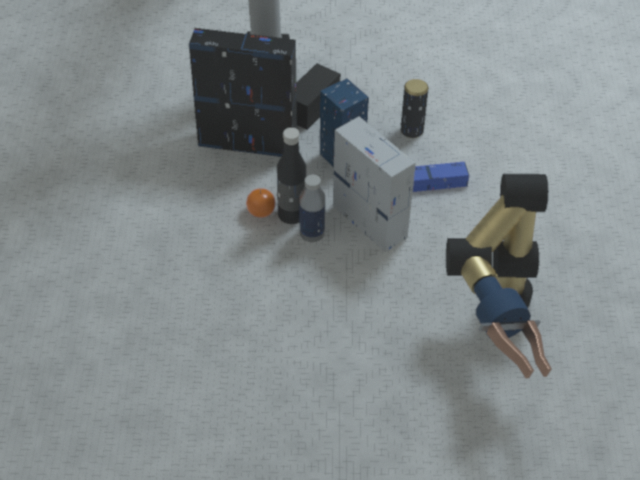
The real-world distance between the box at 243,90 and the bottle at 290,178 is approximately 0.8 ft.
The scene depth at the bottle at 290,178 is 7.5 ft.
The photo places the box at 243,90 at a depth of 7.8 ft.
